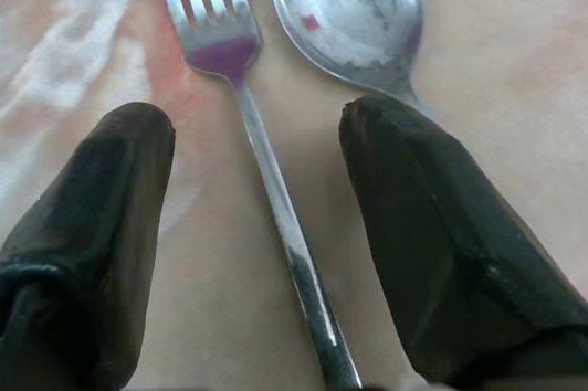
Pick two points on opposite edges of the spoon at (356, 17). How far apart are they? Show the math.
Real span ≈ 3.8 cm
Endpoints: (283, 25), (421, 11)
Span in the image = √((421 - 283)² + (25 - 11)²) = 139 px
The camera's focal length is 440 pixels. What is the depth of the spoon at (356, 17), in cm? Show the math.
Depth = focal length · real span / span in the image = 440 · 3.8 / 139 = 12.0 cm
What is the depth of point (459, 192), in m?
0.061
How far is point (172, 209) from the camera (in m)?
0.114
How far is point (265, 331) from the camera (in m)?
0.098
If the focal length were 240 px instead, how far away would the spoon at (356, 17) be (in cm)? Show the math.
Depth = focal length · real span / span in the image = 240 · 3.8 / 139 = 6.6 cm
